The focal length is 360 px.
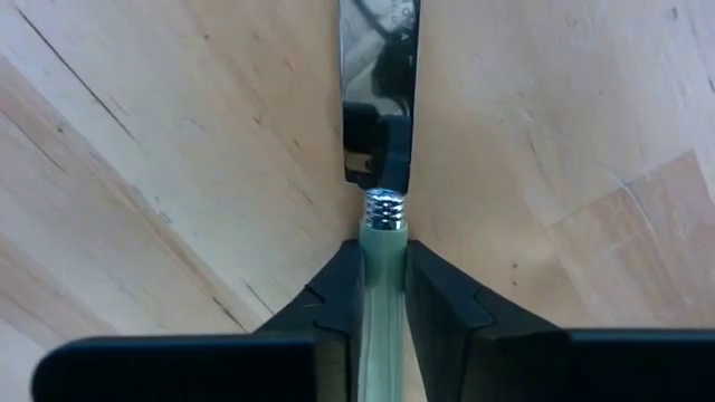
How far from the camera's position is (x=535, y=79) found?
8.7 centimetres

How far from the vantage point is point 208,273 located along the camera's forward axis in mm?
108

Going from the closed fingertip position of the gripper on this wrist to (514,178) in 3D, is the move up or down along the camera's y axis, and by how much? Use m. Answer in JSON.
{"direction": "up", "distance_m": 0.024}

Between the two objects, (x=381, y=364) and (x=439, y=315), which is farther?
(x=381, y=364)

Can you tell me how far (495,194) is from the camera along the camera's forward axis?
98mm

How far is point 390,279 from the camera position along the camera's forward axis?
3.89 inches

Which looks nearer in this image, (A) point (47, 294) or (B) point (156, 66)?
(B) point (156, 66)

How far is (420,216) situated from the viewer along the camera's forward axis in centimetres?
10.1

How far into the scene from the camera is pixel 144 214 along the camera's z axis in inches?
3.95

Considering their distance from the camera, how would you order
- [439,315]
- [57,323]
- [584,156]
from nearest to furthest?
[439,315], [584,156], [57,323]

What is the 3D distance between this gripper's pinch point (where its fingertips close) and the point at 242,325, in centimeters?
5.1

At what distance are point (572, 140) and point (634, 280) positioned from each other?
2.04 inches

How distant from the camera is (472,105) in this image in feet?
0.293

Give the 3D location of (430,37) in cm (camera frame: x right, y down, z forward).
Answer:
(1.7, -3.7, 8.4)

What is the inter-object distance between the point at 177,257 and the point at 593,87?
11.9 cm

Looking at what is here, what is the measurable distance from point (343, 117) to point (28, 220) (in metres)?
0.093

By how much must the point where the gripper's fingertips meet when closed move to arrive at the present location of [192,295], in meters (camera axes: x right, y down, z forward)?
(-0.060, 0.011, 0.001)

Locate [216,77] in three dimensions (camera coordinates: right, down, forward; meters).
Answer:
(-0.033, -0.029, 0.087)

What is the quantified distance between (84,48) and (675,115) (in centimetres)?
14.4

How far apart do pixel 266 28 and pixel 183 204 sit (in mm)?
51

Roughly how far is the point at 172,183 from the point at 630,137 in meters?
0.119

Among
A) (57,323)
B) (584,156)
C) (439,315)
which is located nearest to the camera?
(439,315)

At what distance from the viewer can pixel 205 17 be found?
0.082 metres

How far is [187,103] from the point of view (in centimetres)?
8.9

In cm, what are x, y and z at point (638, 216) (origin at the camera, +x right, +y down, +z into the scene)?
(7.9, 0.5, 10.1)

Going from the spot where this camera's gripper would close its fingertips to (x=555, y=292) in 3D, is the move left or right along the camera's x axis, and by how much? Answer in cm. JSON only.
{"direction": "right", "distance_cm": 5.1}
